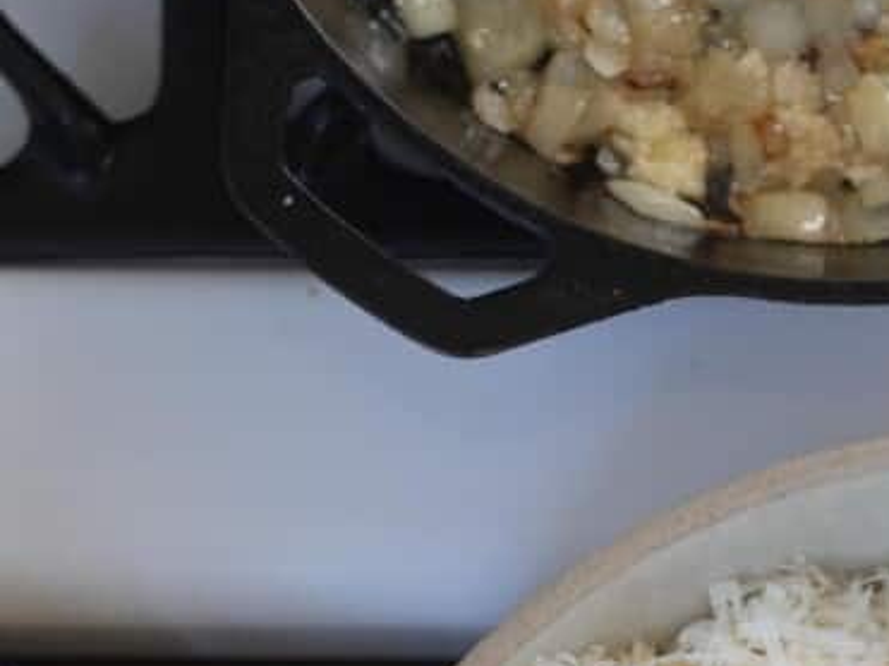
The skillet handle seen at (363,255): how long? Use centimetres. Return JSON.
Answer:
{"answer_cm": 7.7}
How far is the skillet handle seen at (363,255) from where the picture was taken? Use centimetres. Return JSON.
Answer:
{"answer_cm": 70.9}
